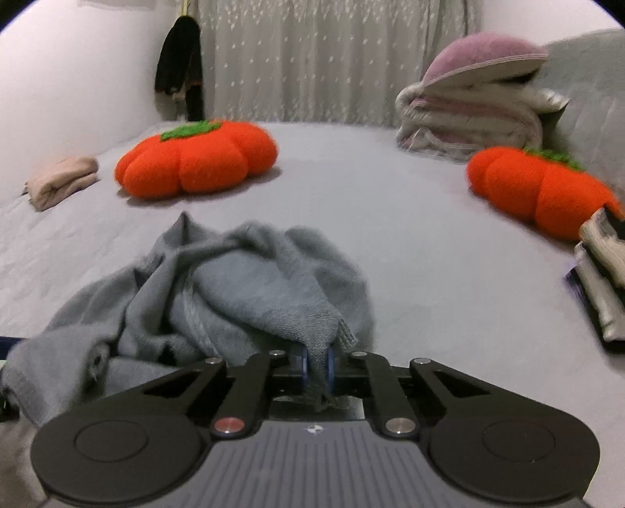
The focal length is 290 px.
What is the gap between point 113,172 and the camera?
707 millimetres

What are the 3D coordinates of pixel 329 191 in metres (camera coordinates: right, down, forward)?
(0.028, -0.147, 0.526)

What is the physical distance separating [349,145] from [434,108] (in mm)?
311

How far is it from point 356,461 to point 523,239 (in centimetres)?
49.5

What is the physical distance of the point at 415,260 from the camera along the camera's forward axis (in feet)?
1.13

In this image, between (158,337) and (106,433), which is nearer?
(106,433)

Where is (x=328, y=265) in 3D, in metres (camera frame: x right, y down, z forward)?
(0.010, -0.004, 0.210)

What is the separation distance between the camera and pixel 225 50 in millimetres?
1958

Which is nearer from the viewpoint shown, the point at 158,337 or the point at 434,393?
the point at 434,393

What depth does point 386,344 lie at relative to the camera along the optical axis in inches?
9.26

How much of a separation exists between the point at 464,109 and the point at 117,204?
3.278 ft

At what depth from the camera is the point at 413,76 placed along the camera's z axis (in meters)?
1.84

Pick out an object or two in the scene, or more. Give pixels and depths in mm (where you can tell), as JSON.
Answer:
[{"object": "sweater", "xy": [242, 289]}, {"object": "bed", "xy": [430, 250], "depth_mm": 364}]

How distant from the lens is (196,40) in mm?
1841

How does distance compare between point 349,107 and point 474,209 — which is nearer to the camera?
point 474,209

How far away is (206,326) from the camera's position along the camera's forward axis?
17.1 cm

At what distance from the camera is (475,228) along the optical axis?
1.377 feet

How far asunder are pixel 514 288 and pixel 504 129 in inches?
29.18
